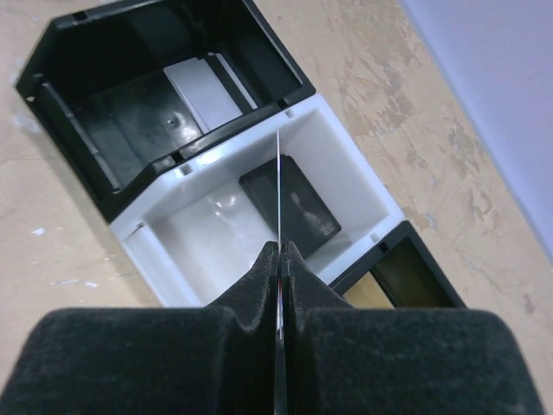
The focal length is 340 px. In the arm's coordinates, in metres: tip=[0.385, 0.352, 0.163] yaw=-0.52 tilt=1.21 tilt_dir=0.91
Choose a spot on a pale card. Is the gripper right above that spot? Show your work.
Pale card: pixel (203, 91)
Spot straight below the gripper: (220, 278)
Error right in the image ≈ -0.025 m
Error up in the image ≈ 0.169 m
Image right, in the arm's axes = (cos(yaw), sin(yaw)) = (cos(-0.52), sin(-0.52)) = (0.868, -0.497)
Image up, in the arm's axes = (-sin(yaw), cos(yaw)) = (0.497, 0.868)
Move = error right * image right + error up * image up = -0.025 * (0.868, -0.497) + 0.169 * (0.497, 0.868) = (0.062, 0.159) m
New position = tip + move = (0.385, 0.352) + (0.062, 0.159) = (0.447, 0.511) m
Length of the move = sqrt(0.062^2 + 0.159^2) = 0.171 m
Lined up (within 0.02 m)? 0.171 >= 0.02, so no
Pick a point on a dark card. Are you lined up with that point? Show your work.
Dark card: pixel (289, 203)
Spot straight below the gripper: (220, 278)
Error right in the image ≈ 0.059 m
Error up in the image ≈ 0.068 m
Image right, in the arm's axes = (cos(yaw), sin(yaw)) = (cos(-0.52), sin(-0.52)) = (0.868, -0.497)
Image up, in the arm's axes = (-sin(yaw), cos(yaw)) = (0.497, 0.868)
Move = error right * image right + error up * image up = 0.059 * (0.868, -0.497) + 0.068 * (0.497, 0.868) = (0.085, 0.030) m
New position = tip + move = (0.385, 0.352) + (0.085, 0.030) = (0.470, 0.382) m
Length of the move = sqrt(0.085^2 + 0.030^2) = 0.090 m
Lined up (within 0.02 m)? 0.090 >= 0.02, so no
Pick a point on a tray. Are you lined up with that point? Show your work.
Tray: pixel (367, 186)
Spot straight below the gripper: (220, 278)
Error right in the image ≈ 0.096 m
Error up in the image ≈ 0.065 m
Image right, in the arm's axes = (cos(yaw), sin(yaw)) = (cos(-0.52), sin(-0.52)) = (0.868, -0.497)
Image up, in the arm's axes = (-sin(yaw), cos(yaw)) = (0.497, 0.868)
Move = error right * image right + error up * image up = 0.096 * (0.868, -0.497) + 0.065 * (0.497, 0.868) = (0.116, 0.009) m
New position = tip + move = (0.385, 0.352) + (0.116, 0.009) = (0.501, 0.361) m
Length of the move = sqrt(0.116^2 + 0.009^2) = 0.116 m
Lined up (within 0.02 m)? 0.116 >= 0.02, so no
